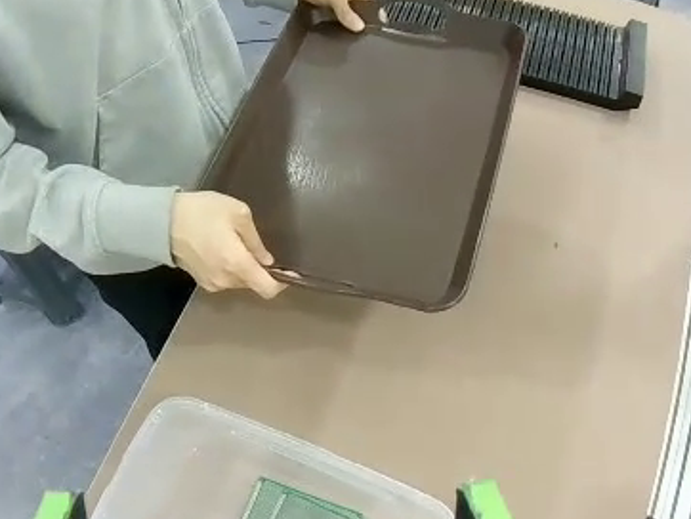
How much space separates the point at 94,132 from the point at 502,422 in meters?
0.538

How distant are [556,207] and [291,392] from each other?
42.3 cm

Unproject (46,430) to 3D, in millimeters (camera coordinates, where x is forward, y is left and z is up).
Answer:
(1645, 778, -448)

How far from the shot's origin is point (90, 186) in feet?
1.935

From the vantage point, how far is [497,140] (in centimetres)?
69.4

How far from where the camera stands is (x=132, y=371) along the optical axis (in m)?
1.732

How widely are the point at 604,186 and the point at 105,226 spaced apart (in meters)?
0.656

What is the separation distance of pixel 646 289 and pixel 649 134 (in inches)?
10.42

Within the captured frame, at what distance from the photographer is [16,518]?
4.983 ft

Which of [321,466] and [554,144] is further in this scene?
[554,144]

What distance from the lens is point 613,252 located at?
0.849 meters

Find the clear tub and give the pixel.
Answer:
(161, 481)

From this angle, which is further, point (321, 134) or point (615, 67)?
point (615, 67)

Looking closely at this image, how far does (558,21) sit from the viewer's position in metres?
1.048

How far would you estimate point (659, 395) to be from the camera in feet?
2.461

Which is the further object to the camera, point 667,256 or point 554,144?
point 554,144

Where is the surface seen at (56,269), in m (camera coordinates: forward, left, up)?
(1.726, 0.770, -0.024)

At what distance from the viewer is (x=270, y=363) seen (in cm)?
78.2
